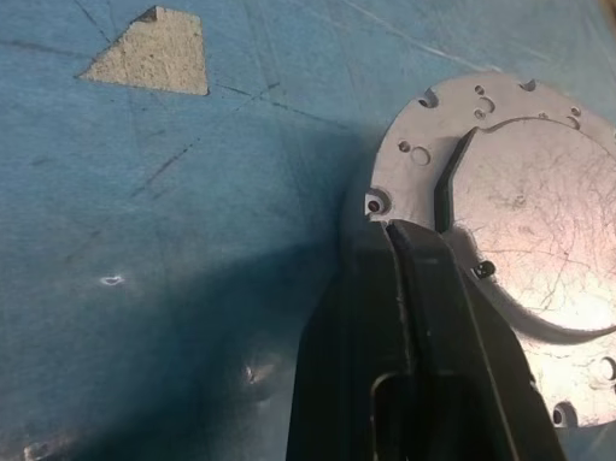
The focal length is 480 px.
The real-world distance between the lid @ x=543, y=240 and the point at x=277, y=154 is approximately 3 inches.
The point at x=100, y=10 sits 4 inches from the camera.
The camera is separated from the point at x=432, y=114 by 5 inches.
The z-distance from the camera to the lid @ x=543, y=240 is 5 inches.
